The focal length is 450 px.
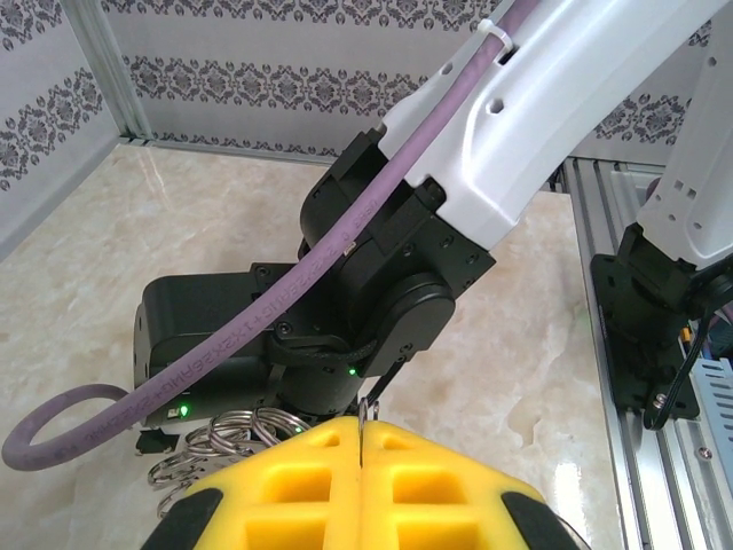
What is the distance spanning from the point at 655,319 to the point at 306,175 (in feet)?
1.554

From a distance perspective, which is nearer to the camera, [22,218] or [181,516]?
[181,516]

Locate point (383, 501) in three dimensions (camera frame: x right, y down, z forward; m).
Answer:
(0.003, 0.031, 0.062)

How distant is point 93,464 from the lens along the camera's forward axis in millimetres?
390

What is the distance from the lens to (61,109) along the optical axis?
26.19 inches

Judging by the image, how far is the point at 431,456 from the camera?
0.244ft

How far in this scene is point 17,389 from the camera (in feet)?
1.446

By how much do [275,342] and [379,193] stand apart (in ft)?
0.254

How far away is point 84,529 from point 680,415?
51.8cm

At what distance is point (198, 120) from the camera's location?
77.8 centimetres

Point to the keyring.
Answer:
(225, 441)

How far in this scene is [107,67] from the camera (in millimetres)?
715

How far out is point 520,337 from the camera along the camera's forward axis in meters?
0.470

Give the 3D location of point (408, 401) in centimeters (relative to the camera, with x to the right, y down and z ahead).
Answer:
(4.7, 11.6, 42.5)

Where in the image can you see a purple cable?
(344, 246)

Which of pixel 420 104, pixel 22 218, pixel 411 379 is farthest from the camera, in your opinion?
pixel 22 218

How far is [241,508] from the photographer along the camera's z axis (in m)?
0.060

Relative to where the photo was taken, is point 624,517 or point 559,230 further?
point 559,230

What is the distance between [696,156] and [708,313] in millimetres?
150
